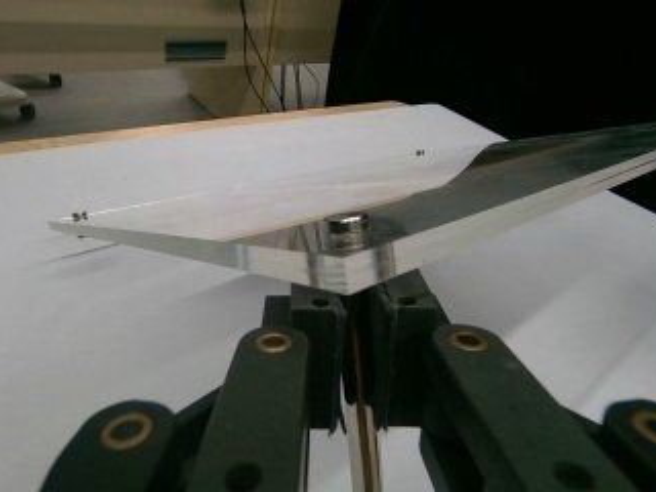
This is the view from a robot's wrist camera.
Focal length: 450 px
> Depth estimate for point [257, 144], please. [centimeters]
about 42.6 cm
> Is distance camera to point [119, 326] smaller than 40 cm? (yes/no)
yes
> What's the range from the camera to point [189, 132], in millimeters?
about 419 mm
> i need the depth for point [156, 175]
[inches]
about 13.6 in
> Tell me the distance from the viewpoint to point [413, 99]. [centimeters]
about 126.2 cm
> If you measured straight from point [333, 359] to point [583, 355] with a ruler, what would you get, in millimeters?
about 265 mm
